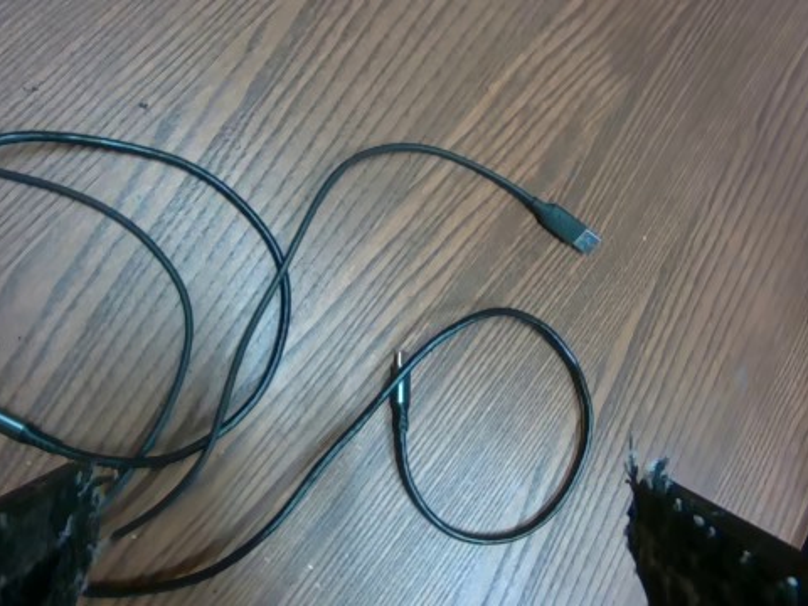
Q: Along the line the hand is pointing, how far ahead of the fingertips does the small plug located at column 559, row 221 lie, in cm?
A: around 24.9 centimeters
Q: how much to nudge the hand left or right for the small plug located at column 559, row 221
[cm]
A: 11.4 centimeters to the right
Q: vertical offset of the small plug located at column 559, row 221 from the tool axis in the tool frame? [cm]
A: 2.9 centimeters down
